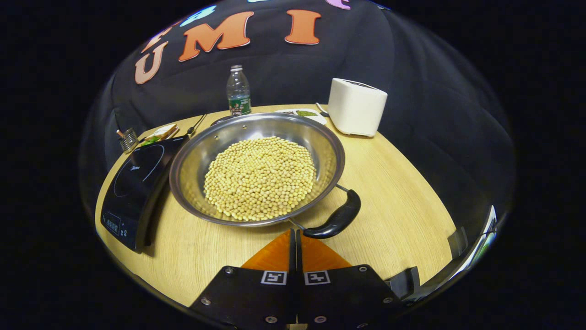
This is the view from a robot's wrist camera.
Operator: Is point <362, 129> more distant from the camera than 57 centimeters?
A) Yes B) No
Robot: B) No
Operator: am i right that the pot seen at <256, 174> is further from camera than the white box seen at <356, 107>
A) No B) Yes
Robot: A) No
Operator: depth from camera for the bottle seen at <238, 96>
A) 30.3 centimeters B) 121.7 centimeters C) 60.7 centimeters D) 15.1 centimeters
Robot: A) 30.3 centimeters
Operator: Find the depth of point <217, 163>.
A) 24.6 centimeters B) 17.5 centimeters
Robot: A) 24.6 centimeters
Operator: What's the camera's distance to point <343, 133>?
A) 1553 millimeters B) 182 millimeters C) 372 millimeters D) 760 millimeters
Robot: C) 372 millimeters
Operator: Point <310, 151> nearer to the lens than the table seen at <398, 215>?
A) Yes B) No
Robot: B) No
